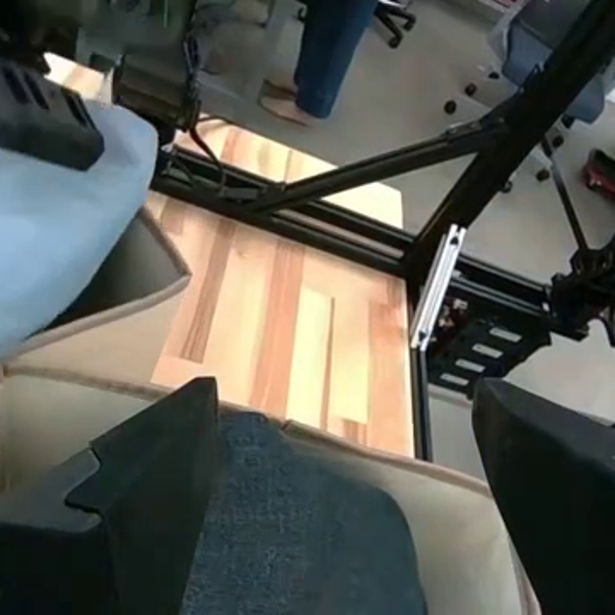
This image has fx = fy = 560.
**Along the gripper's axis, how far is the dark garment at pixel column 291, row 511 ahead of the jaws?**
10.7 centimeters

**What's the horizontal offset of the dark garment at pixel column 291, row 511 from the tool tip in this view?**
1.2 centimeters left

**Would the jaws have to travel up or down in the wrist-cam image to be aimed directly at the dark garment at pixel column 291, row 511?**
Down

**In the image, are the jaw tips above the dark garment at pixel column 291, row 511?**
Yes

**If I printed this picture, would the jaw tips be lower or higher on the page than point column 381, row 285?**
Lower

